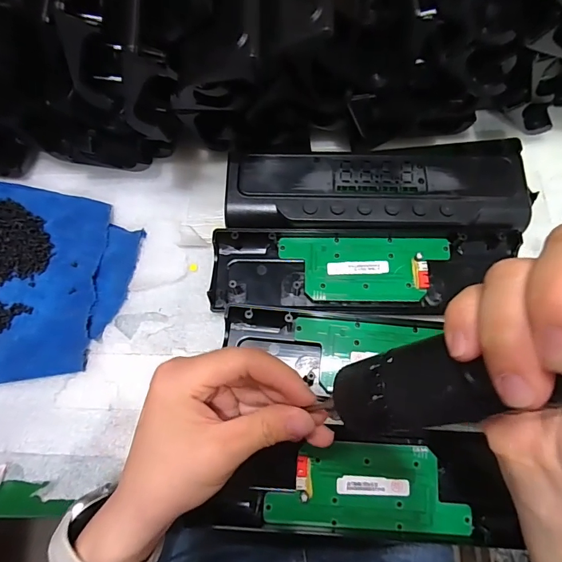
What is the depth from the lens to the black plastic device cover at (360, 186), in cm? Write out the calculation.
Edge pixels: (226, 186), (528, 186)
Physical size parallel to the image plane: about 25.1 cm
Size in pixels = 528 - 226 = 302 px
Focal length: about 410 px
Depth = focal length * physical size / size in pixels = 410 * 25.1 / 302 = 34.1 cm
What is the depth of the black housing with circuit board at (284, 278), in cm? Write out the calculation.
Edge pixels: (213, 245), (519, 249)
Physical size parallel to the image plane: about 24.8 cm
Size in pixels = sqrt((519 - 213)^2 + (249 - 245)^2) = 306 px
Depth = focal length * physical size / size in pixels = 410 * 24.8 / 306 = 33.2 cm
